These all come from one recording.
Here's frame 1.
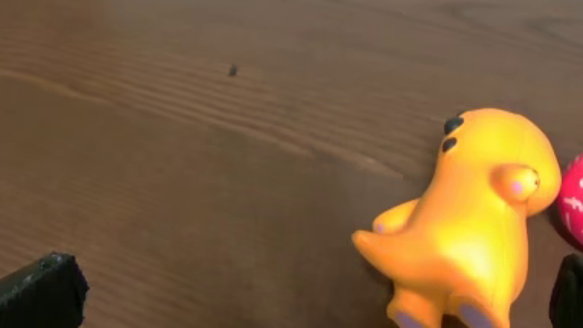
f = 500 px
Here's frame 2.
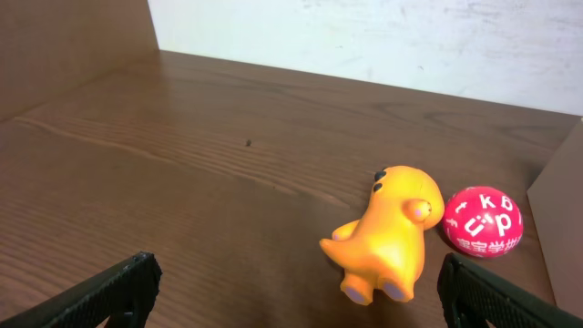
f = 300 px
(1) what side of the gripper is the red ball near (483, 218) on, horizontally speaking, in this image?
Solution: right
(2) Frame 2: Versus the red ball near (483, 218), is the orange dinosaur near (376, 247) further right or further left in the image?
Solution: left
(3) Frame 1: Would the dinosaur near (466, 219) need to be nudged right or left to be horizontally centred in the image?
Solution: left
